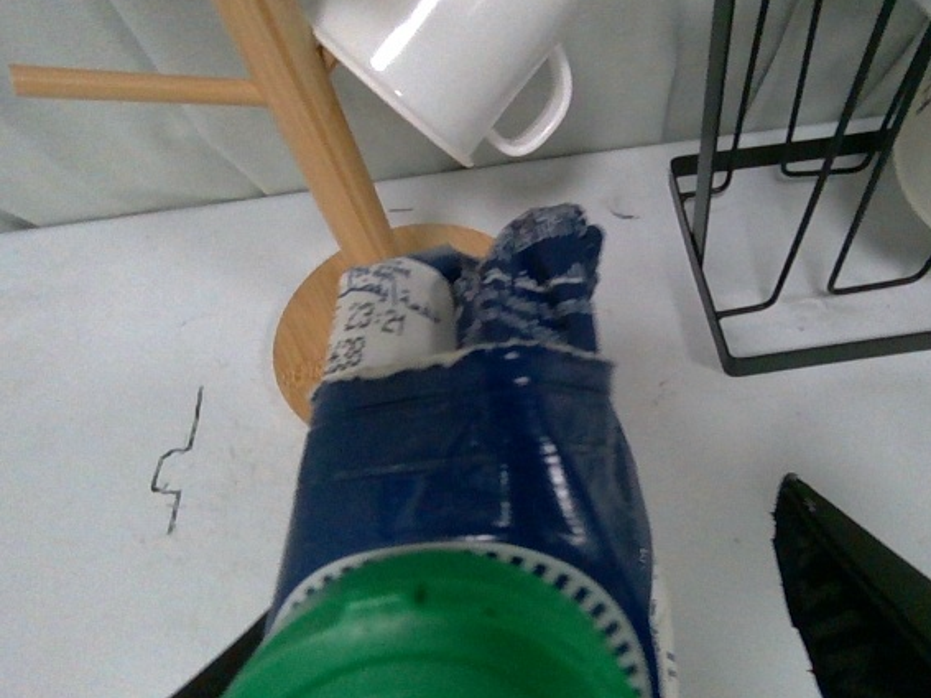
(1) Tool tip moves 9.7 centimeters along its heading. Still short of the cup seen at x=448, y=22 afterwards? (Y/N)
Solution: Y
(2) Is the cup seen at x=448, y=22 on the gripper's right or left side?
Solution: left
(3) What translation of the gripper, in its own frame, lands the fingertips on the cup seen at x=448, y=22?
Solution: 3.1 centimeters to the left; 5.4 centimeters up; 13.5 centimeters forward
